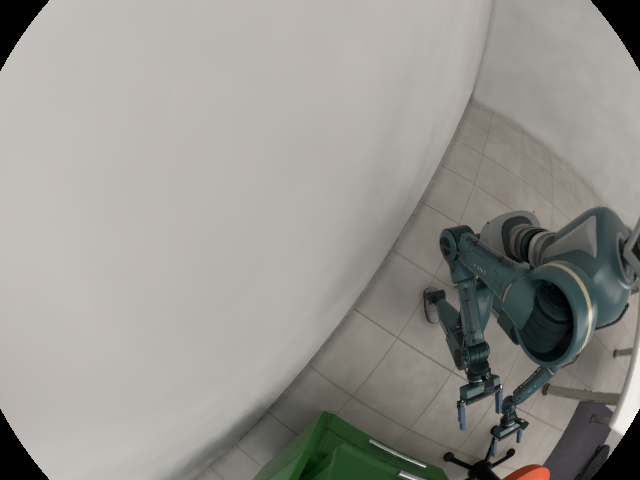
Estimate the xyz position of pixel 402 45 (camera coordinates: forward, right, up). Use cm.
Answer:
(13.9, 7.9, 18.6)

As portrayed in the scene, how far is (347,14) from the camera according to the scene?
7.8cm

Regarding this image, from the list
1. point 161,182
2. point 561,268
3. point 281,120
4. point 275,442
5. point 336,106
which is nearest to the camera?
point 161,182

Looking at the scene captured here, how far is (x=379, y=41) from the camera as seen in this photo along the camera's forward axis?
0.374 ft

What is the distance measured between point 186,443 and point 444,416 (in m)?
1.242

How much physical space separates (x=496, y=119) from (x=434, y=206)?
1557mm

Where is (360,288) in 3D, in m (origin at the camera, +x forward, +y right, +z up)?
(0.907, 0.173, -0.208)

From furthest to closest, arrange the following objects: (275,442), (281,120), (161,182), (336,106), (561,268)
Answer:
(275,442), (561,268), (336,106), (281,120), (161,182)

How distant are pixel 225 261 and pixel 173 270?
1.41 inches

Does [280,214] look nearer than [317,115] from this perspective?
No

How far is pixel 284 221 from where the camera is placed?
156 millimetres

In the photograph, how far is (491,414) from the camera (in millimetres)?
697

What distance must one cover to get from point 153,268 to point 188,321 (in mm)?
56

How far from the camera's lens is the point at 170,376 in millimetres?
122

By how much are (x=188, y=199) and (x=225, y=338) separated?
14.1 centimetres

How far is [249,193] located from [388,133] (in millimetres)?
196

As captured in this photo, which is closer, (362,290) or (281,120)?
(281,120)

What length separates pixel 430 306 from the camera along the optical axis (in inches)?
38.83

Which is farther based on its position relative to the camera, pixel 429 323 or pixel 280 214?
pixel 429 323

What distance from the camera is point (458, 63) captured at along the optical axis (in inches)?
14.95

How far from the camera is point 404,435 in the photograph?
2.572 ft

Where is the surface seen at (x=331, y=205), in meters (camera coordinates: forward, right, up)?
(0.208, 0.011, 0.033)

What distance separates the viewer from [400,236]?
1.146 m
